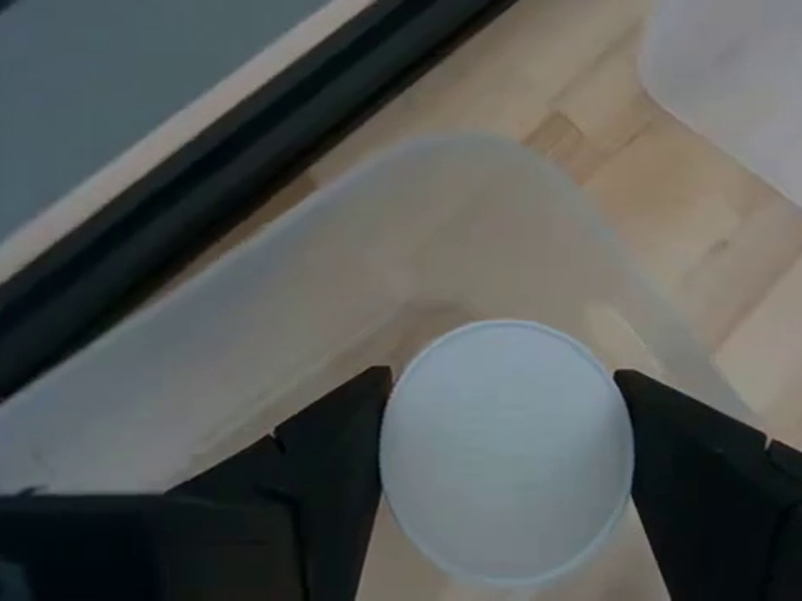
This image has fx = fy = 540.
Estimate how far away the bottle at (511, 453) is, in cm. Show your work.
Actual size ≈ 4.3 cm
Edge pixels: (380, 453), (632, 453)
Apparent size = 632 - 380 = 252 px
Depth = focal length * actual size / apparent size = 540 * 4.3 / 252 = 9.2 cm
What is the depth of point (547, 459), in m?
0.090
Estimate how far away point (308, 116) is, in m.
0.162
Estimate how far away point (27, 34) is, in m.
0.171
